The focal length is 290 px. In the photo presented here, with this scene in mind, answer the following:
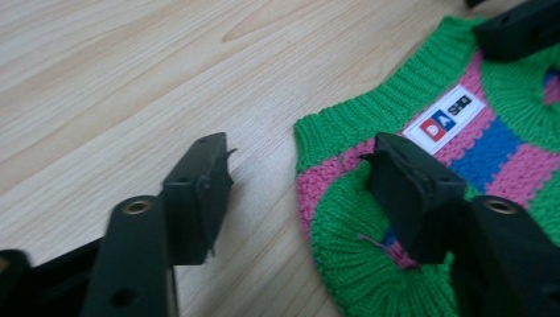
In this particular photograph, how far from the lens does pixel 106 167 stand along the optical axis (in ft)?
0.36

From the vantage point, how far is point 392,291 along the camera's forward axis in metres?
0.08

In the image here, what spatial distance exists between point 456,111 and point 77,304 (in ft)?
0.42

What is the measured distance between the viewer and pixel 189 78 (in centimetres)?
13.0

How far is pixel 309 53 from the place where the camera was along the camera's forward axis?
13.8 centimetres

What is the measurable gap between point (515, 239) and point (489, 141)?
2.42 inches

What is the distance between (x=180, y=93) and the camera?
0.415ft

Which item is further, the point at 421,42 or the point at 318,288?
the point at 421,42

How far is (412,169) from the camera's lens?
73mm

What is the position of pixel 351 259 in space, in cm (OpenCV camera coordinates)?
(2.2, 3.0, 8.5)

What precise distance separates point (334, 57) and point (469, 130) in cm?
6.7

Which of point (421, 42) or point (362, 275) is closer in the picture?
point (362, 275)

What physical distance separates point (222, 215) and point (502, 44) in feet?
0.45

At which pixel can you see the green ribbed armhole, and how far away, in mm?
(344, 225), 89 mm

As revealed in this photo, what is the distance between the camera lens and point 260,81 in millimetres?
131

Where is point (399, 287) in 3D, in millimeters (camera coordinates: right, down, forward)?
(35, 37, 82)

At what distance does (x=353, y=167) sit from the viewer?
9.8 cm

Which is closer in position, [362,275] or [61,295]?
[61,295]
